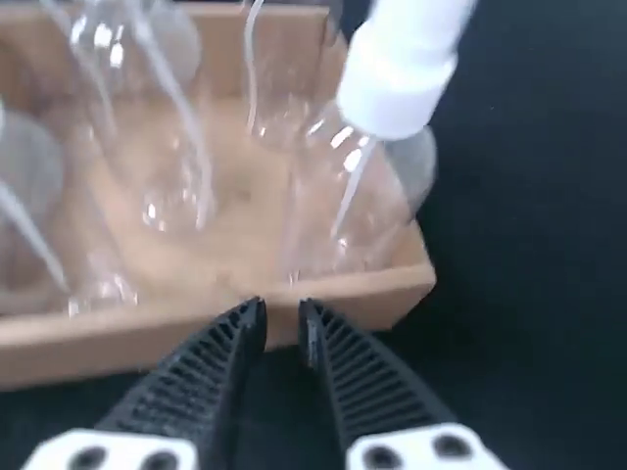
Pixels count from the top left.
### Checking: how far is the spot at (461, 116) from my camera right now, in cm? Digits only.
25.7

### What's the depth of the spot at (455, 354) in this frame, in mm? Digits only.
191

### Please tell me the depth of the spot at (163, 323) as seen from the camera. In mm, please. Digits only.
138

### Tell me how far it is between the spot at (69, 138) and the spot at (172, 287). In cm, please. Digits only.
9.5

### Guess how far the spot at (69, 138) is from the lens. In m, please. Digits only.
0.222

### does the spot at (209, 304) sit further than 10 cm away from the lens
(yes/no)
yes

